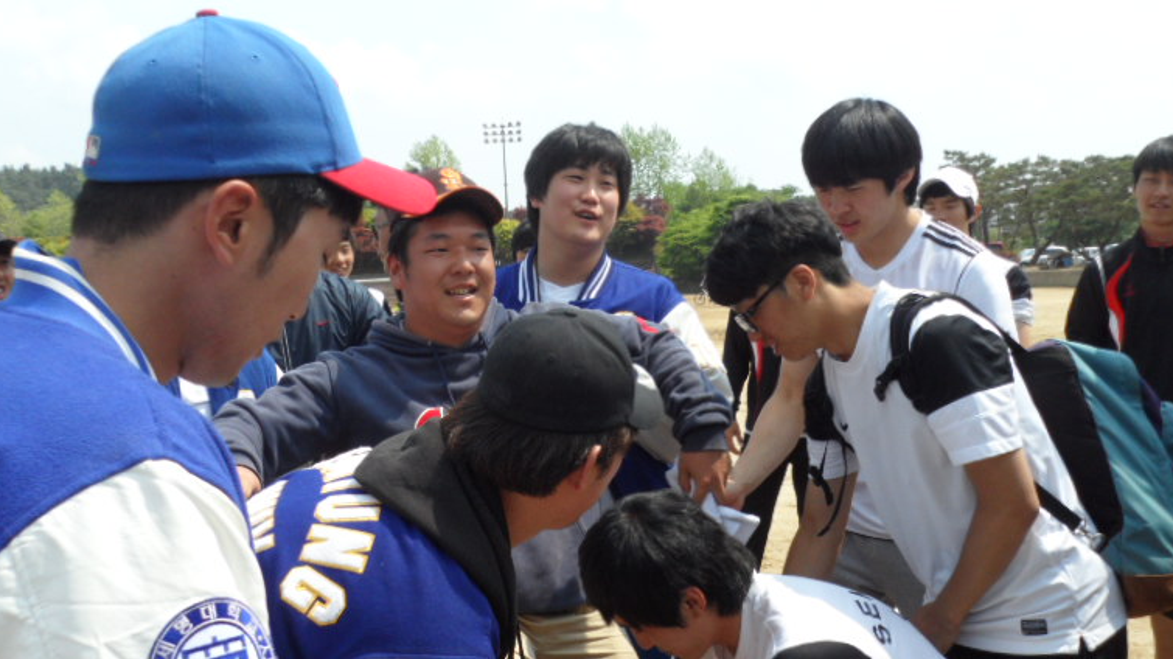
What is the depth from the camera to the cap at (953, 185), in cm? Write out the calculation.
Edge pixels: (918, 188), (979, 193)
Real span parallel to the image plane ≈ 19.6 cm
Span in pixels = sqrt((979 - 918)^2 + (193 - 188)^2) = 61 px
Focal length ≈ 1190 px
Distance = focal length * real span / span in pixels = 1190 * 19.6 / 61 = 382.4 cm
